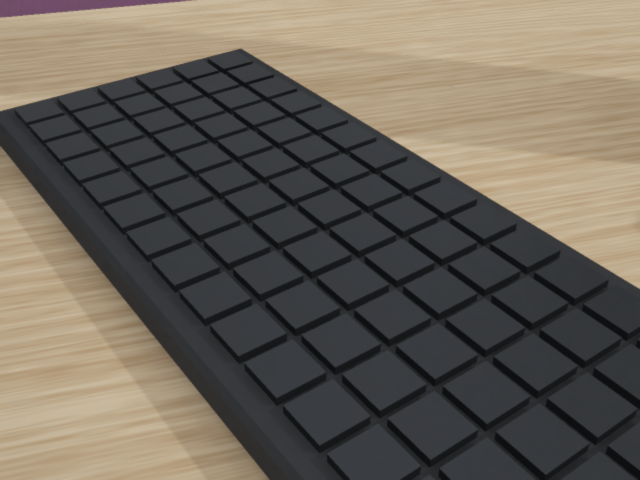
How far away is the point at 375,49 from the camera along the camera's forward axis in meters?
0.44

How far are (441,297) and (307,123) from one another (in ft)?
0.40

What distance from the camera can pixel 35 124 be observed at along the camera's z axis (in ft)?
1.07

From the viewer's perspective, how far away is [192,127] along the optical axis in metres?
0.33

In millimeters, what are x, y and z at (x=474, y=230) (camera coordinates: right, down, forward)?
(52, -3, 265)

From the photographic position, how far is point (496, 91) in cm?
39.4

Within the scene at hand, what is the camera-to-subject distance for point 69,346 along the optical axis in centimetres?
24.3

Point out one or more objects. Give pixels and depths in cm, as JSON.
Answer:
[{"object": "keyboard", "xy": [338, 282], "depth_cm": 24.2}]

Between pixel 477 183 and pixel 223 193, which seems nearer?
pixel 223 193

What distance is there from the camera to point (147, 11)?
0.49 m

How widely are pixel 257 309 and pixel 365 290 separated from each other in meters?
0.03

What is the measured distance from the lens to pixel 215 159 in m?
0.30

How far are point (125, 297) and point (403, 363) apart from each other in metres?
0.10

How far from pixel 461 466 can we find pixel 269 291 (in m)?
0.08

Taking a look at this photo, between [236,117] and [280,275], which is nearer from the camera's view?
[280,275]

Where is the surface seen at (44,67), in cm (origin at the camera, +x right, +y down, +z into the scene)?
(-14.6, -9.1, 41.6)

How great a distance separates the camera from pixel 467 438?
0.19m

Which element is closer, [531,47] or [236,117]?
[236,117]
